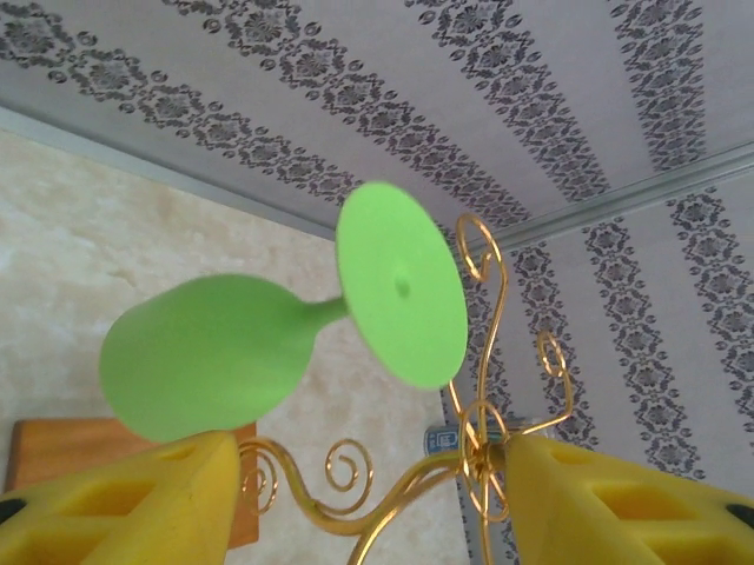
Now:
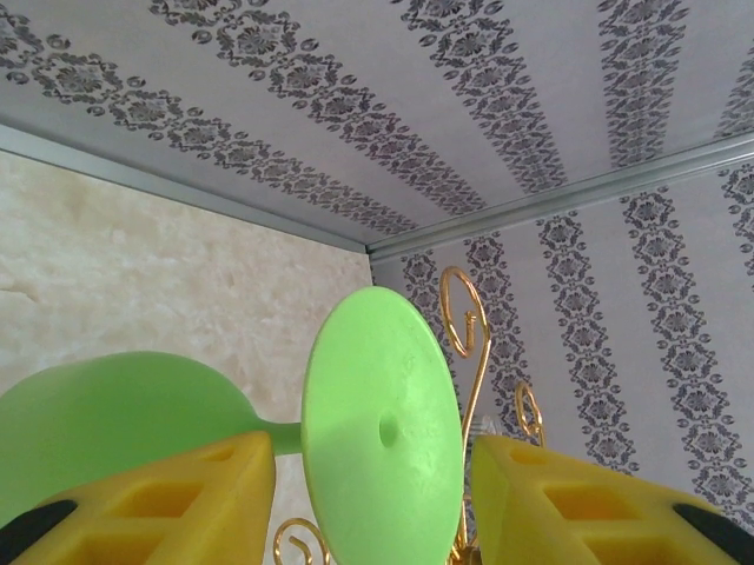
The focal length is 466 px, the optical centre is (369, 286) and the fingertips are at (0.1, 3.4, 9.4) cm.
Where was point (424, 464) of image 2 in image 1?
[433, 312]
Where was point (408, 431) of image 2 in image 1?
[418, 289]
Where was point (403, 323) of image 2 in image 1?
[408, 210]
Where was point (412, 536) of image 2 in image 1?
[431, 358]
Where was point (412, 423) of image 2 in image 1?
[421, 284]
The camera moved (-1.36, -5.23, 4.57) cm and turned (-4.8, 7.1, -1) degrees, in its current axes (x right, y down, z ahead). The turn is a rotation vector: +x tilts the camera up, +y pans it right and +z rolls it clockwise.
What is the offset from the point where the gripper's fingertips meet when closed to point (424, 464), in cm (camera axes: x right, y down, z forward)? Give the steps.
Same point in image 1: (433, 312)
Lens distortion: small
With the camera's turn undone = (433, 312) rotated by (4.8, -7.1, 1) degrees = (375, 273)
Disparity in y = 273 − 464 = -191 px
Pixels from centre = 273 − 286 = -13 px
Depth = (focal length × move down − pixels from centre × move ahead) ÷ disparity = (466 × (-5.23) − (-13) × 4.57) ÷ (-191) = (-2437.18 − (-59.41)) ÷ (-191) = -2377.77 ÷ (-191) = 12.4 cm
Right of the camera = (x − centre x) × depth ÷ focal length = (424 − 369) × 12.4 ÷ 466 = 1.5 cm
Down from the camera = (y − centre y) × depth ÷ focal length = (464 − 286) × 12.4 ÷ 466 = 4.7 cm
Offset = (right, down, depth) − fingertips = (1.5, 4.7, 12.4) − (0.1, 3.4, 9.4) = (1.4, 1.3, 3.0) cm
Would closing now pinch that exact spot? no
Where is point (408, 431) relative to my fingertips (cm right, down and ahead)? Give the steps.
Same point in image 1: (418, 289)
Lens distortion: small
With the camera's turn undone = (418, 289) rotated by (4.8, -7.1, 1) degrees = (360, 250)
Disparity in y = 250 − 431 = -181 px
Pixels from centre = 250 − 286 = -36 px
Depth = (focal length × move down − pixels from centre × move ahead) ÷ disparity = (466 × (-5.23) − (-36) × 4.57) ÷ (-181) = (-2437.18 − (-164.52)) ÷ (-181) = -2272.66 ÷ (-181) = 12.6 cm
Right of the camera = (x − centre x) × depth ÷ focal length = (408 − 369) × 12.6 ÷ 466 = 1.1 cm
Down from the camera = (y − centre y) × depth ÷ focal length = (431 − 286) × 12.6 ÷ 466 = 3.9 cm
Offset = (right, down, depth) − fingertips = (1.1, 3.9, 12.6) − (0.1, 3.4, 9.4) = (1.0, 0.5, 3.2) cm
Would closing now pinch that exact spot? no
